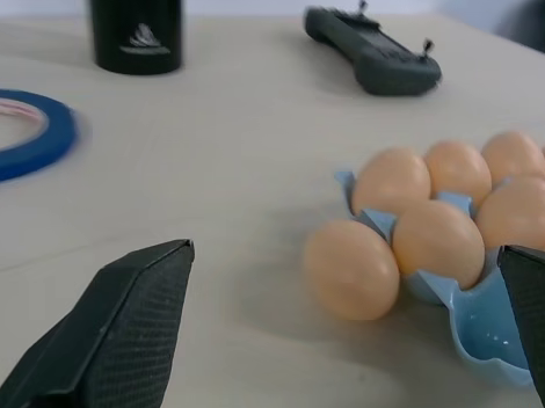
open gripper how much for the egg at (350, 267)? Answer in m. 0.038m
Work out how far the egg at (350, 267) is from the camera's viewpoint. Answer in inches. 7.1in
